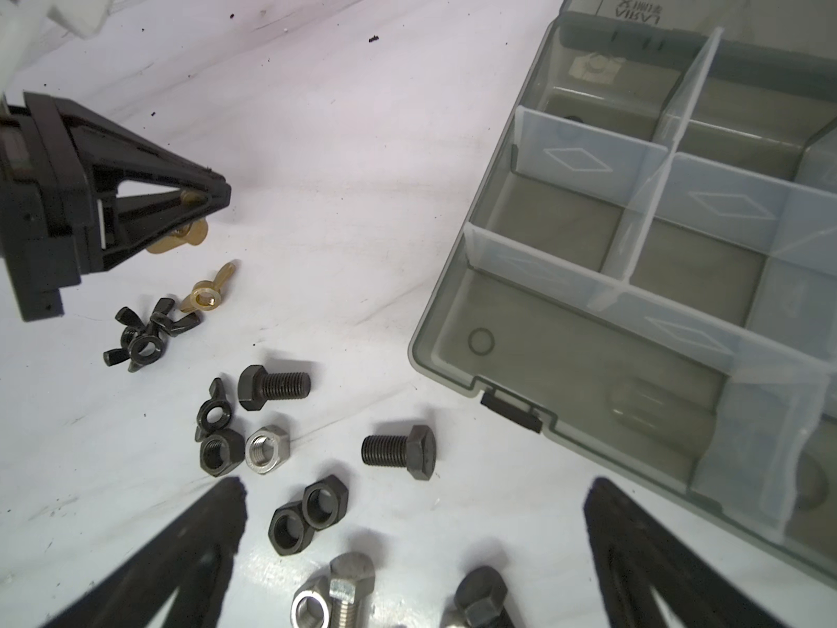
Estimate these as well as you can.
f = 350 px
> If the black nut @ column 325, row 495 were removed, would the number of items to the left of the gripper, from the camera's view, go down?
Options: no | yes
yes
> If this photo were cropped to just its right half, would most of the grey translucent organizer box @ column 677, row 306 survive the crop?
Options: no | yes
yes
> After turning the picture upside down, would the brass wing nut @ column 206, row 295 end up nearer the top edge than the silver nut @ column 269, row 441?
Options: no | yes
no
> For a narrow frame that holds only half the photo, left or right, which half should go in so the part of the grey translucent organizer box @ column 677, row 306 is included?
Options: right | left
right
> If the silver nut @ column 269, row 441 were pushed directly toward the centre of the photo, which way would it move in the image, right or left?
Options: right | left
right
> Viewed upside down, would the brass wing nut @ column 206, row 295 look higher in the photo than the black nut @ column 325, row 495?
Options: yes | no
no
